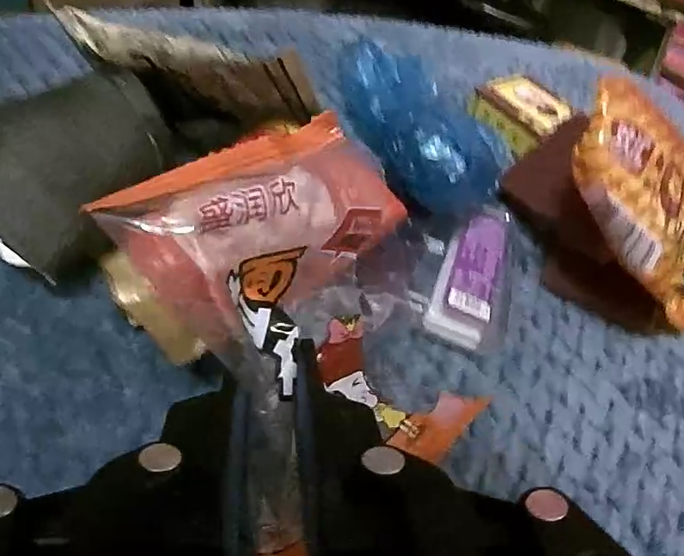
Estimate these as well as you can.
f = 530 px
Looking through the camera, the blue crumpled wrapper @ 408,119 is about 8.0 inches away.
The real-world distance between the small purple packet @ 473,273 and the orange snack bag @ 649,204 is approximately 2.9 inches.
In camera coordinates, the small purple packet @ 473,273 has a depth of 7.9 inches.
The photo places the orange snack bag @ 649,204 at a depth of 6.5 inches.
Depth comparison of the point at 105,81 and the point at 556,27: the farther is the point at 556,27.
